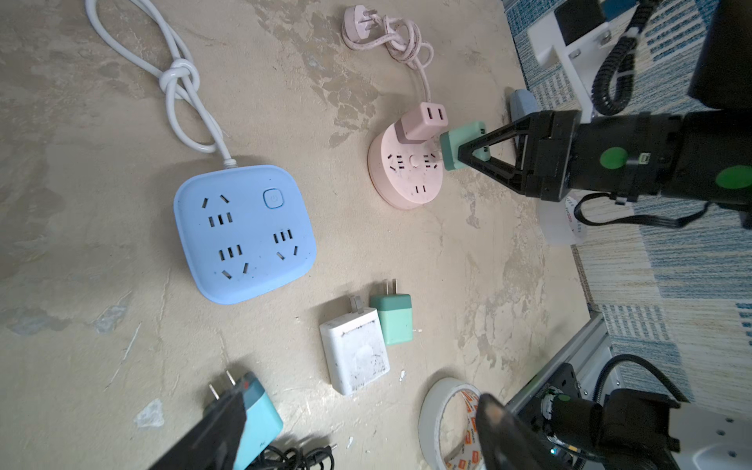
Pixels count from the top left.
Do we move right or left to line up with the teal plug near [393, 304]? Answer: Right
How far are the pincers' tips from the round pink power strip near [405, 169], in inches? Answer: 10.1 inches
Along the line the hand is pointing, how far ahead of the fingertips does the teal plug near [393, 304] lie, in inches? Answer: 5.9 inches
How distant is the white charger near [351, 333] from the gripper fingertips, in inches? Answer: 5.9 inches
